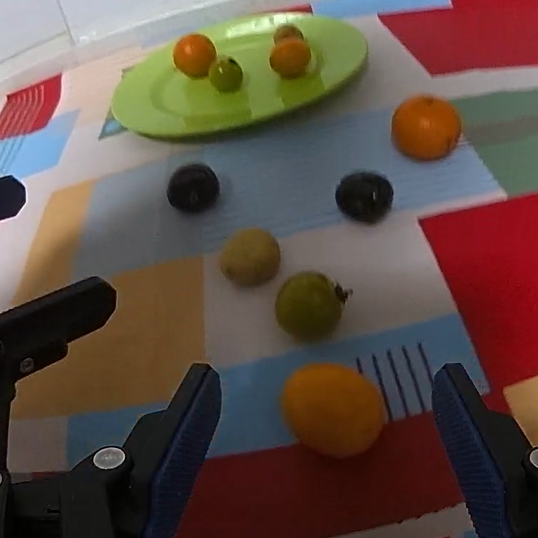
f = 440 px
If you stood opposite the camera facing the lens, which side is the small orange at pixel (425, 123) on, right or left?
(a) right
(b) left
b
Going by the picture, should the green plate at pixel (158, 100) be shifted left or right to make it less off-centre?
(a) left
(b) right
b
